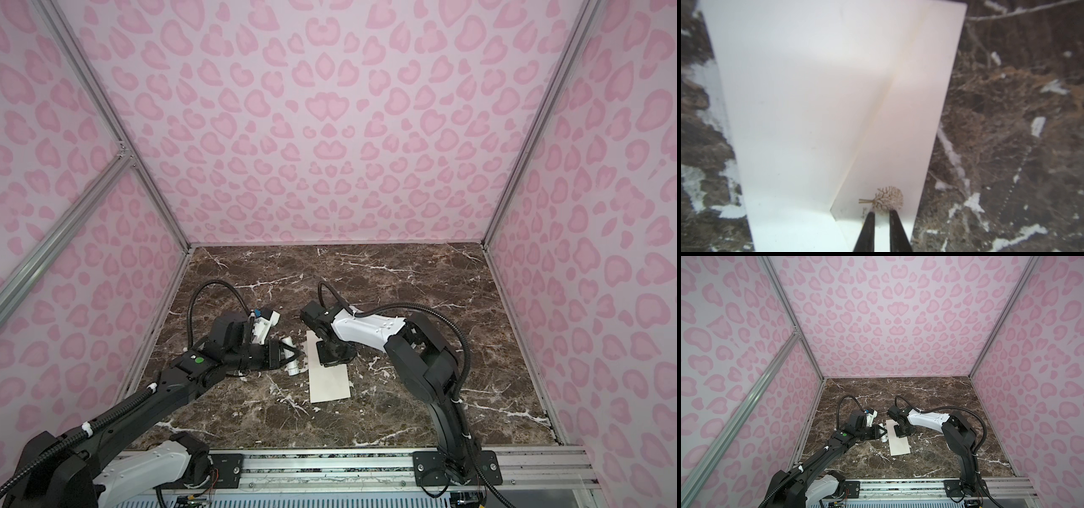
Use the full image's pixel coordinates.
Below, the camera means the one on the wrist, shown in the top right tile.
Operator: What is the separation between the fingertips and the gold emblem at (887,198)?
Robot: 0.009 m
